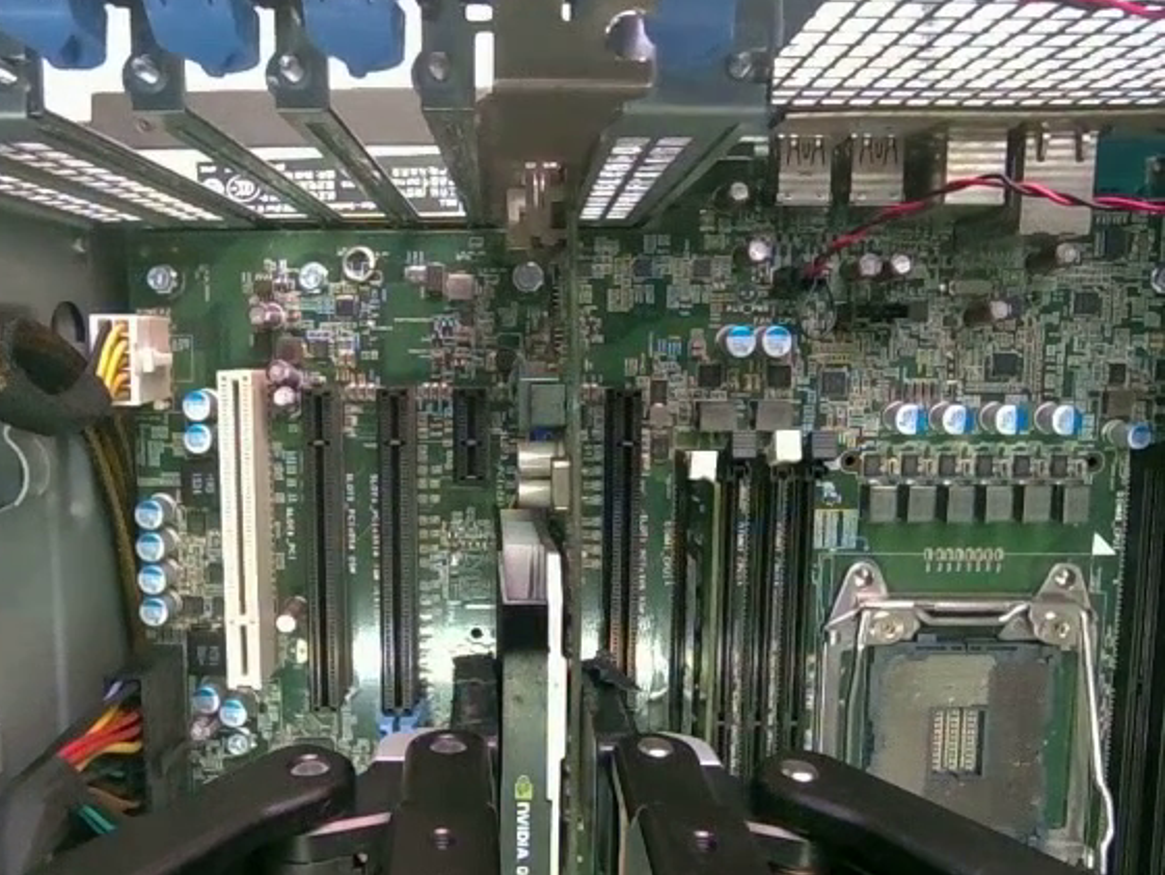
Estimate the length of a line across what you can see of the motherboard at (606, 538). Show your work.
True size ≈ 26.7 cm
Endpoints: (163, 570), (1126, 501)
Size in the image = √((1126 − 163)² + (570 − 501)²) = 965 px
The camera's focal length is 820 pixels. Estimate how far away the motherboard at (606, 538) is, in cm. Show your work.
Distance = focal length × true size ÷ size in the image = 820 × 26.7 ÷ 965 = 22.7 cm
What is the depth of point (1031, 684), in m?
0.226
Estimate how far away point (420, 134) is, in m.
0.133
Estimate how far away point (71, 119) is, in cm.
12.1
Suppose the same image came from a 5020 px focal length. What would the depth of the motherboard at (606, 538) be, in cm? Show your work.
Distance = focal length × true size ÷ size in the image = 5020 × 26.7 ÷ 965 = 138.9 cm
